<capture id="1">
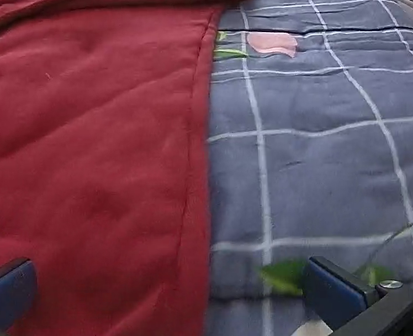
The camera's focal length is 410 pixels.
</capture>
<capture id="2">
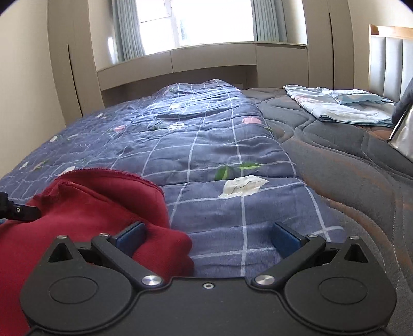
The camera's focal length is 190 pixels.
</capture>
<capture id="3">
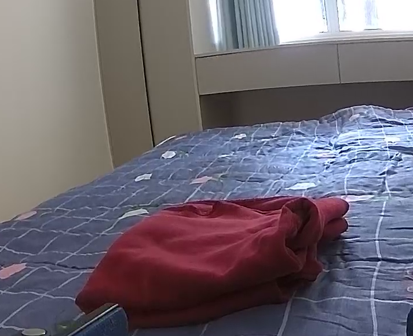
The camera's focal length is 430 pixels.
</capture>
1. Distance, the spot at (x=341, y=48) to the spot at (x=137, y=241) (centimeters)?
Taking depth into account, the spot at (x=341, y=48) and the spot at (x=137, y=241) are 170 centimeters apart.
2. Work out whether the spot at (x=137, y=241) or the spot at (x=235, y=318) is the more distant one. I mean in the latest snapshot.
Of the pair the spot at (x=137, y=241) and the spot at (x=235, y=318), the one farther out is the spot at (x=137, y=241).
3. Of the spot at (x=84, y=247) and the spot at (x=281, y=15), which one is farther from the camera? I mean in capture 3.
Of the spot at (x=281, y=15) and the spot at (x=84, y=247), the camera is farther from the spot at (x=281, y=15).
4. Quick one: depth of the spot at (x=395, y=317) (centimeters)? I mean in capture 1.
From where the picture was taken, the spot at (x=395, y=317) is about 8 centimeters away.
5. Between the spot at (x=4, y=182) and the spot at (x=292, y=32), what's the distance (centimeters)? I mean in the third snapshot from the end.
The segment joining the spot at (x=4, y=182) and the spot at (x=292, y=32) has a length of 25 centimeters.
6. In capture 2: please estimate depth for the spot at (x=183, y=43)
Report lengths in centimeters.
From where the picture was taken, the spot at (x=183, y=43) is about 170 centimeters away.
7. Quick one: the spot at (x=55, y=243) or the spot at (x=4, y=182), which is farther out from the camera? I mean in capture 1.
Between the spot at (x=4, y=182) and the spot at (x=55, y=243), the one lying at greater depth is the spot at (x=4, y=182).
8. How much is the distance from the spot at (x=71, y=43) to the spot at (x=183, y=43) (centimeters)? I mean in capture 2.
The segment joining the spot at (x=71, y=43) and the spot at (x=183, y=43) has a length of 118 centimeters.
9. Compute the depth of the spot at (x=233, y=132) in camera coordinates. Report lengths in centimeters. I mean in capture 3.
The spot at (x=233, y=132) has a depth from the camera of 148 centimeters.
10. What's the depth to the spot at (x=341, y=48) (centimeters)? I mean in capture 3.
The depth of the spot at (x=341, y=48) is 186 centimeters.
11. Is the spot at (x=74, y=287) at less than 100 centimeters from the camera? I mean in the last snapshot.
Yes
